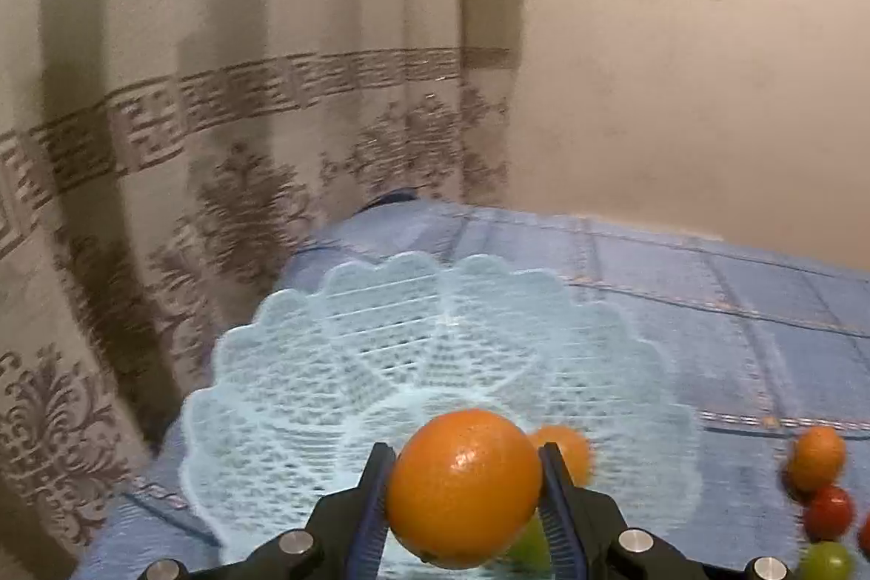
Of the red tomato near (831, 507) and the small orange near (465, 484), the one in front from the camera's view is the small orange.
To fit around the small orange near (465, 484), the fingers should spread 3cm.
